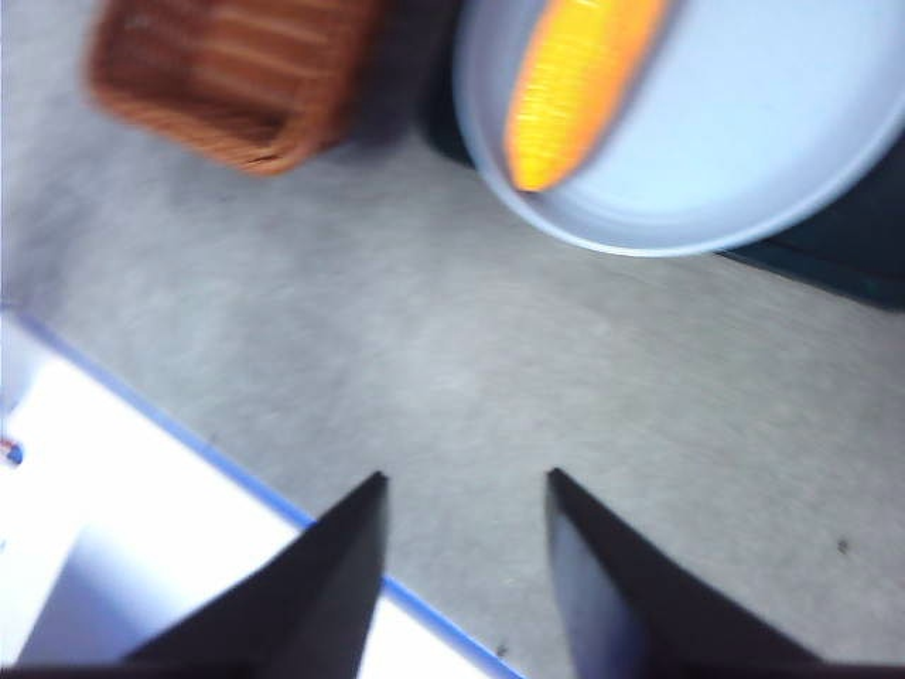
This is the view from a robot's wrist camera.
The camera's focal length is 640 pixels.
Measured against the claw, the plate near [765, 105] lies right.
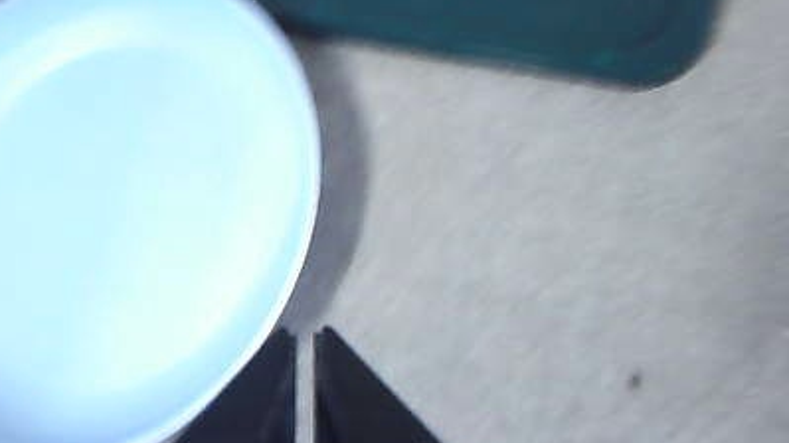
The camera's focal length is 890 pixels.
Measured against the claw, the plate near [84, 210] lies left.
